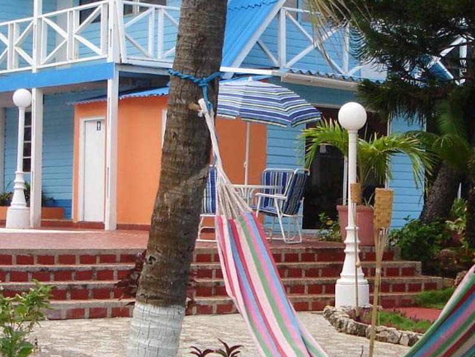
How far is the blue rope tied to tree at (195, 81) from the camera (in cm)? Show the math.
Edges: (167, 69), (208, 99)
Actual span: about 20.0 cm
Apparent span = sqrt((208 - 167)^2 + (99 - 69)^2) = 51 px
Focal length: about 1100 px
Distance from the camera = focal length * actual span / apparent span = 1100 * 20.0 / 51 = 431.4 cm
